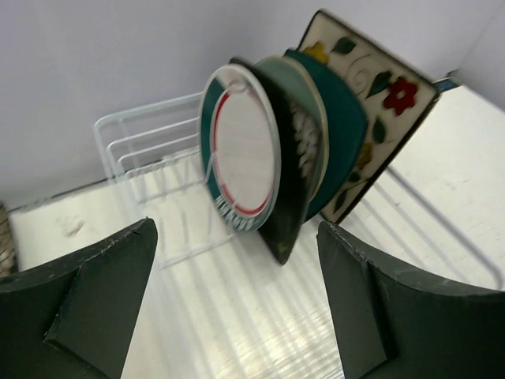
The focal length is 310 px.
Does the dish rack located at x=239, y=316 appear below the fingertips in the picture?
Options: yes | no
yes
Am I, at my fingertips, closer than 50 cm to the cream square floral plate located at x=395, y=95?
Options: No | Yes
Yes
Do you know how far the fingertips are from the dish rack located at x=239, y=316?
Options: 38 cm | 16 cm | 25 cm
25 cm
